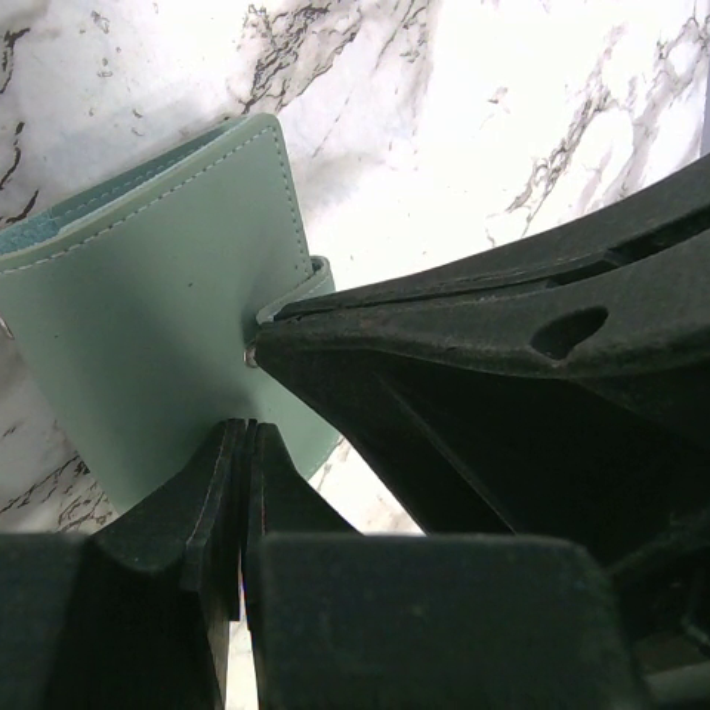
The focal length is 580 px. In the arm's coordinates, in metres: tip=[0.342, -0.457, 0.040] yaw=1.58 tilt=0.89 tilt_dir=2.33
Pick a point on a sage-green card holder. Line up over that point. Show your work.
Sage-green card holder: pixel (130, 292)
Where the gripper would land: (197, 410)
Offset right in the image ≈ -0.031 m
Offset up in the image ≈ 0.041 m
Image right, in the arm's axes = (cos(yaw), sin(yaw)) = (cos(1.58), sin(1.58)) = (-0.009, 1.000)
Image up, in the arm's axes = (-sin(yaw), cos(yaw)) = (-1.000, -0.009)
Move = offset right × image right + offset up × image up = -0.031 × (-0.009, 1.000) + 0.041 × (-1.000, -0.009) = (-0.041, -0.031) m
Target = tip + move = (0.342, -0.457) + (-0.041, -0.031) = (0.301, -0.488) m
Distance to move = √((-0.041)² + (-0.031)²) = 0.051 m
Lined up already (within 0.02 m)? 0.051 ≥ 0.02, so no
